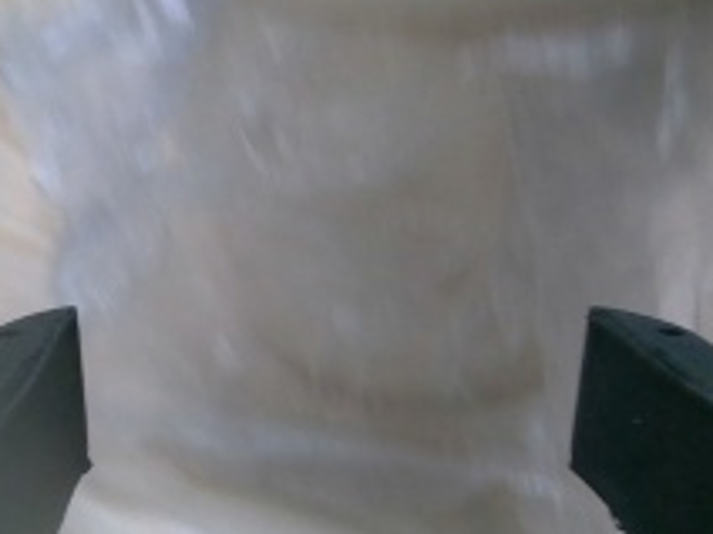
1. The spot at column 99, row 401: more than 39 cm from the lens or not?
No.
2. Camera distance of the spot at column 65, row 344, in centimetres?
8.8 cm.
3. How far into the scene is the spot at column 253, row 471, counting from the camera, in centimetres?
19.3 cm.
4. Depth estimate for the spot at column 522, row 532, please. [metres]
0.185 m.
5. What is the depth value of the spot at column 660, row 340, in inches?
3.6 in.
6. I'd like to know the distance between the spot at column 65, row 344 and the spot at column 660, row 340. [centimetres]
7.3 cm.
